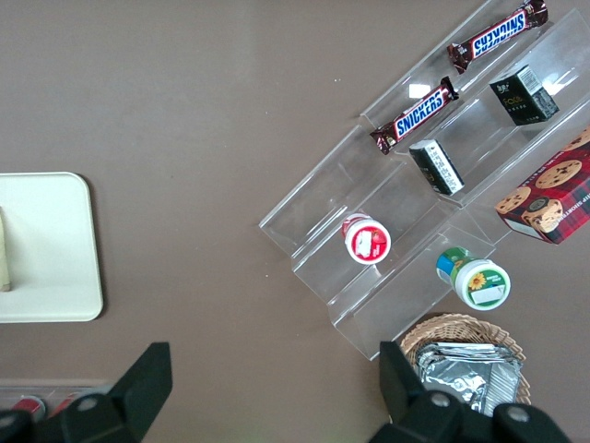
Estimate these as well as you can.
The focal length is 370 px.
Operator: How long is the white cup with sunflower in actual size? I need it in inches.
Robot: 3.4
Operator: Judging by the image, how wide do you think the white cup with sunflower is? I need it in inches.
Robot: 1.8
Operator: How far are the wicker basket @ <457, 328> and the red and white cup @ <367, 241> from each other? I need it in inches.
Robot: 12.6
